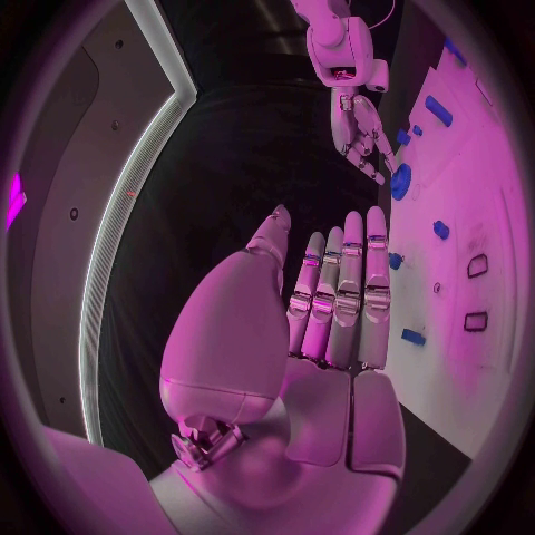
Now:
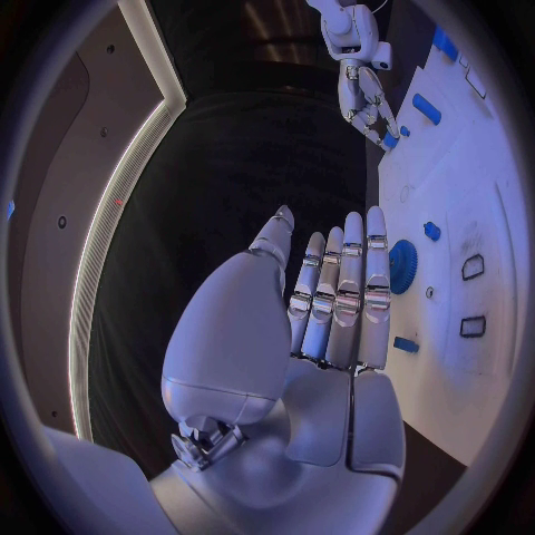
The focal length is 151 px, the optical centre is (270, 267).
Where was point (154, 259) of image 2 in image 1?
[164, 249]
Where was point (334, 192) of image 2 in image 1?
[345, 187]
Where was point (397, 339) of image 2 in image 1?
[405, 331]
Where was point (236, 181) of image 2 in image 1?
[247, 173]
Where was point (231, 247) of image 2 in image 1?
[241, 239]
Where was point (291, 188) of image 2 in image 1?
[302, 182]
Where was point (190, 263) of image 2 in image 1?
[200, 254]
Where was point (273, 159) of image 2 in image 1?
[284, 153]
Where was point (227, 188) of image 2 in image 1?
[238, 181]
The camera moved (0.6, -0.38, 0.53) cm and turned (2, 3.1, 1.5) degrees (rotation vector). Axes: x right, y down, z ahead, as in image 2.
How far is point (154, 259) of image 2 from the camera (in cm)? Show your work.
Same point in image 1: (164, 249)
Lens distortion: too large to triangulate
Depth by eye ≈ 64.4 cm
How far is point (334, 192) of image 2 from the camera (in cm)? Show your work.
Same point in image 1: (345, 187)
Lens distortion: too large to triangulate
Depth by eye ≈ 56.2 cm
